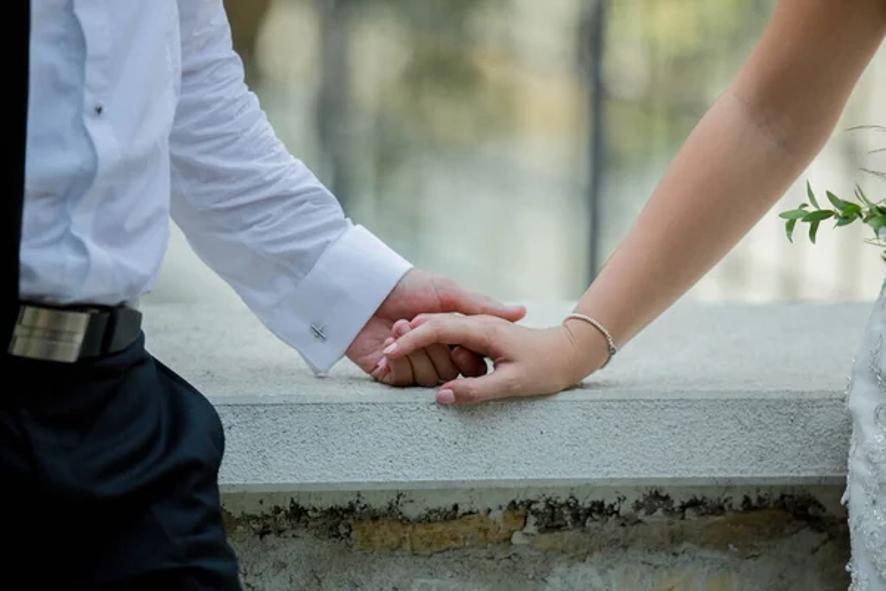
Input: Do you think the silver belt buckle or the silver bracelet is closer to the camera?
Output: silver belt buckle
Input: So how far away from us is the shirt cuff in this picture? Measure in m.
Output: 1.66
